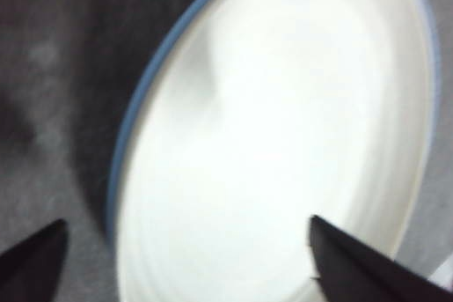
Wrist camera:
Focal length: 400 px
Looking down the gripper's axis, the fingertips are behind the white plate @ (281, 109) by 8 cm.
To aim the arm at the white plate, jog it 4 cm to the right and 1 cm up.
